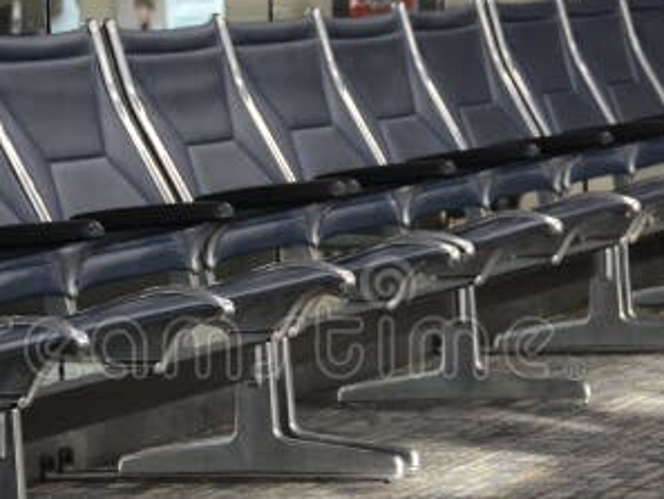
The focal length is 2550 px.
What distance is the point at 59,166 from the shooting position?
501 centimetres

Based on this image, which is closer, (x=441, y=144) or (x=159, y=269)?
(x=159, y=269)

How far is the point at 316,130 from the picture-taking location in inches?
233

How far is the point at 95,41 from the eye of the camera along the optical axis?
17.2ft

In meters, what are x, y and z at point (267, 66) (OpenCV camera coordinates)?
(-0.15, -0.42, 5.85)

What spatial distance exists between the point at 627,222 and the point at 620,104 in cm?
111

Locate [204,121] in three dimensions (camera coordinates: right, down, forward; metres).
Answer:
(-0.28, -0.28, 5.55)

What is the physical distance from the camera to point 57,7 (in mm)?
5725

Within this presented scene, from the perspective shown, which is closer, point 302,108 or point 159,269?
point 159,269

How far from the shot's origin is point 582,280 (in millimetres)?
7983

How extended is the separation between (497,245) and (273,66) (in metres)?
0.67

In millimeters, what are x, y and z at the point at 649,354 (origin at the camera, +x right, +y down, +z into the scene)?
(850, 282, 6851)

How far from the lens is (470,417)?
593cm

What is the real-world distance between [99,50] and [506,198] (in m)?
1.77

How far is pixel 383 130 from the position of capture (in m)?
6.19

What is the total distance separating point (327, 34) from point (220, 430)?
99 cm

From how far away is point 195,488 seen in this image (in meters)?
5.17

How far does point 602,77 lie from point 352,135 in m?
1.75

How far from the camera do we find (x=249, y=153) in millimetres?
5610

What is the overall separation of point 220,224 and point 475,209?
5.08 feet
